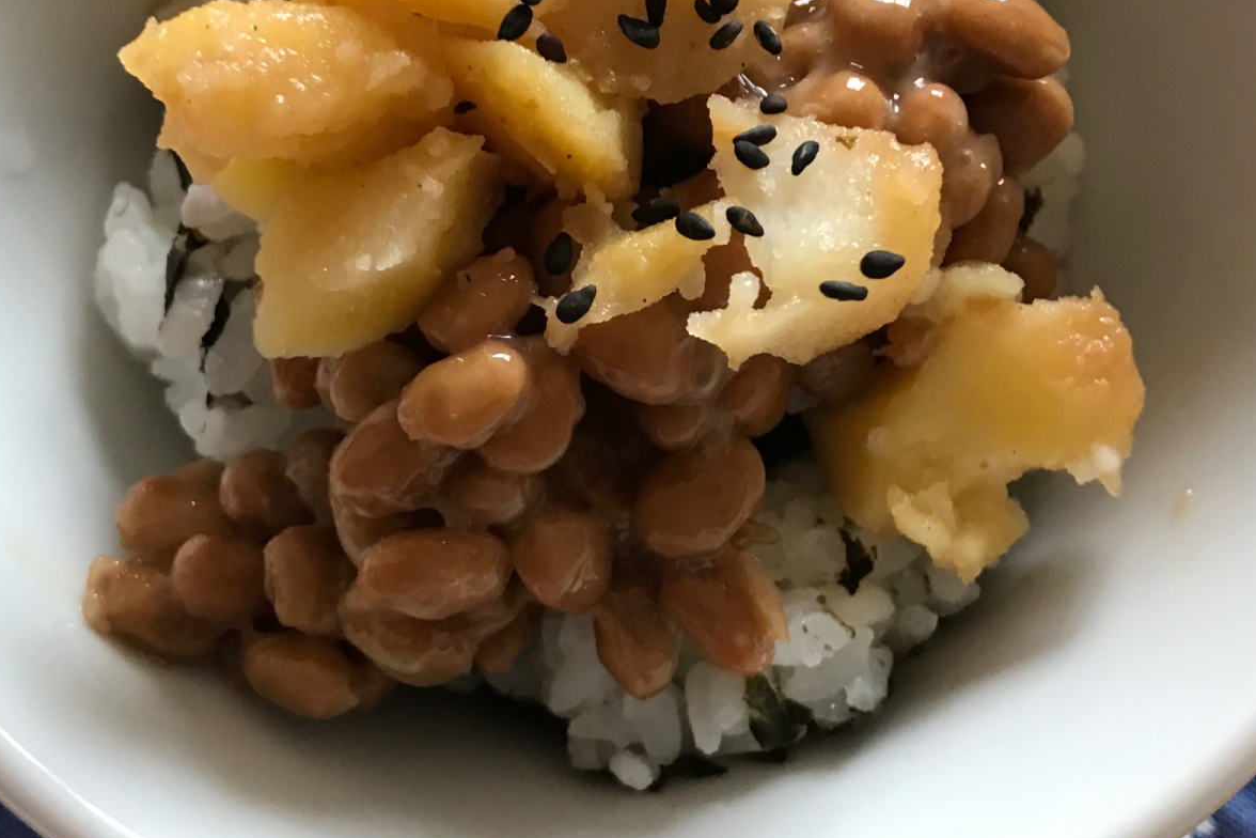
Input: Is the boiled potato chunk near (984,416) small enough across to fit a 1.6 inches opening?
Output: yes
